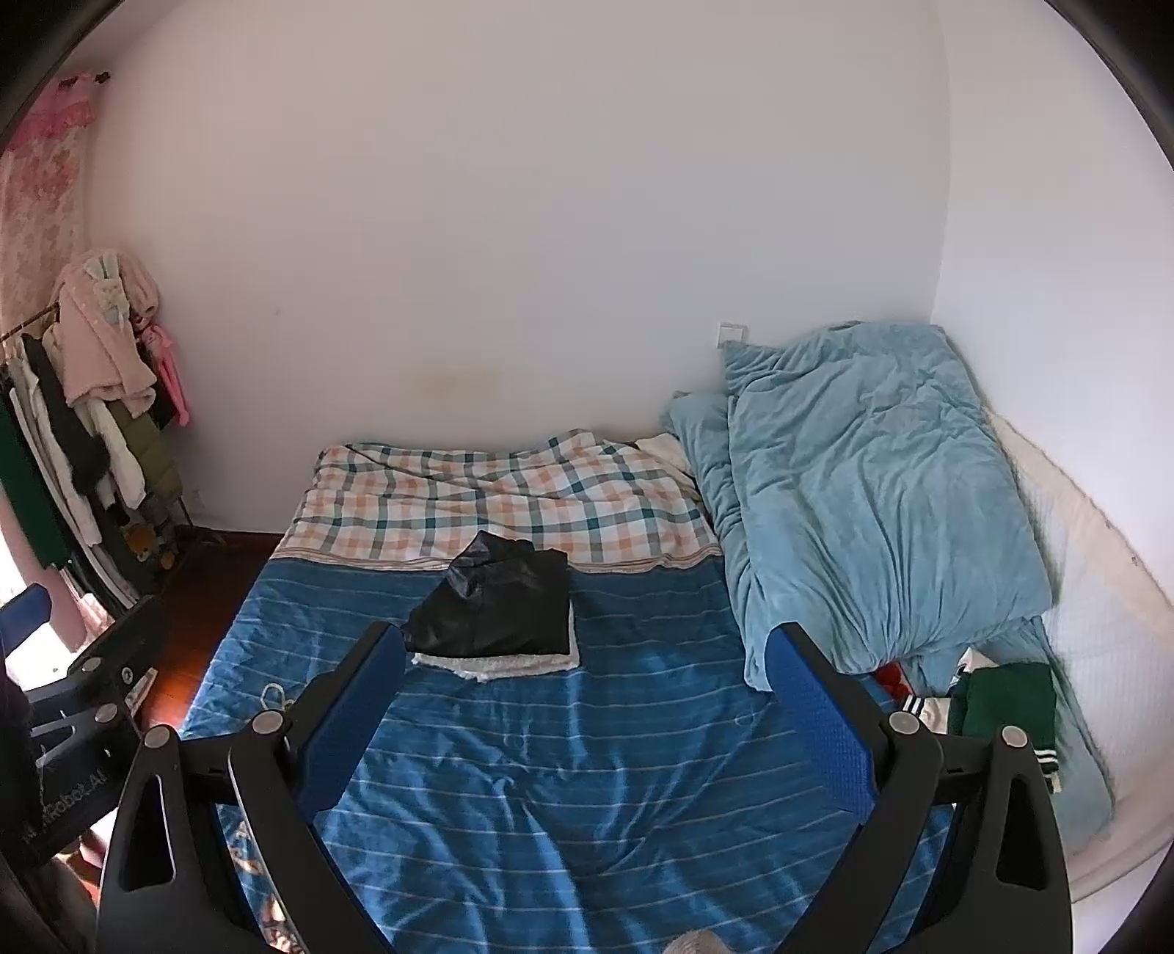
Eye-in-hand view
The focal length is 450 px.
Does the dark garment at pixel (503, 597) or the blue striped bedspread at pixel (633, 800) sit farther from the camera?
the dark garment
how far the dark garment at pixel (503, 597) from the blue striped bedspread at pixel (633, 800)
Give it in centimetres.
approximately 44.2 centimetres
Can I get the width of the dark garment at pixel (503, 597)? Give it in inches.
approximately 11.0 inches
